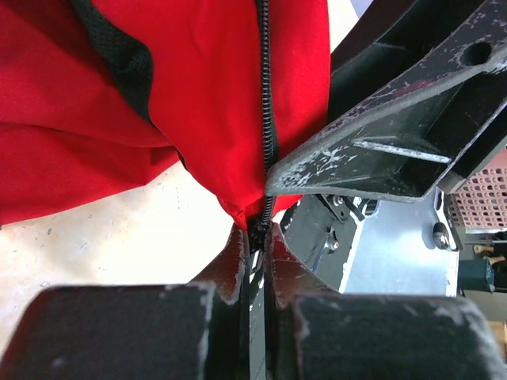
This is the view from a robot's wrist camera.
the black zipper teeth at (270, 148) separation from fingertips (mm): 59
